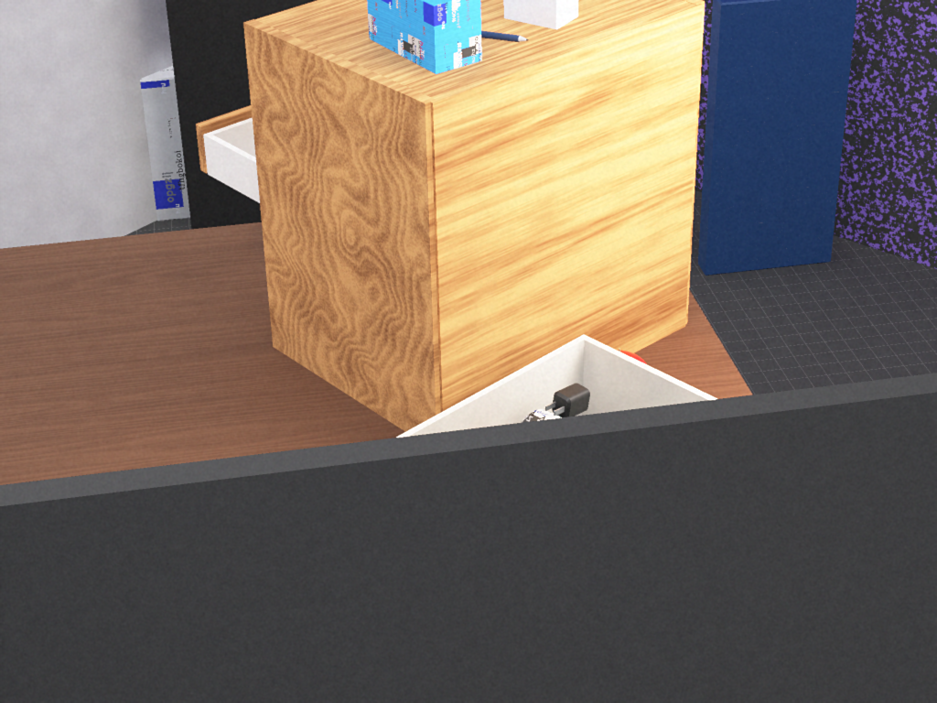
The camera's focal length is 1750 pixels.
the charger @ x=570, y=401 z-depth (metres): 1.88
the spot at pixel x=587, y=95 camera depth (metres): 1.92
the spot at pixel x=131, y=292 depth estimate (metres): 2.32
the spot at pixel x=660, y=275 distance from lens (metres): 2.14
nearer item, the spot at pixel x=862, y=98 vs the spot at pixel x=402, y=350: spot at pixel x=402, y=350
